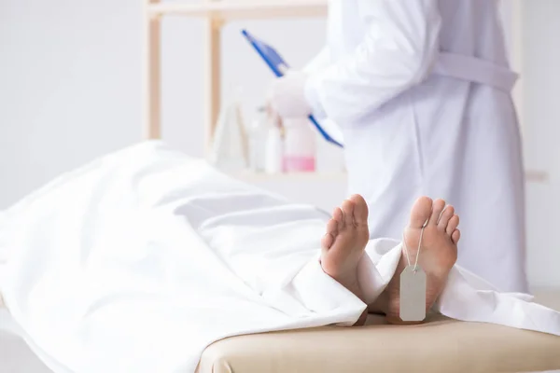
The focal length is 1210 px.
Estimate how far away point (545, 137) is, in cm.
386.5
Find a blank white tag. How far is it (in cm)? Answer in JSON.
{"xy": [413, 294], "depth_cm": 199.1}
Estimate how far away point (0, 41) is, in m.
4.198
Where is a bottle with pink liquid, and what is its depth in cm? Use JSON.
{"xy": [299, 145], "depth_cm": 333.6}
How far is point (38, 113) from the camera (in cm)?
418.5
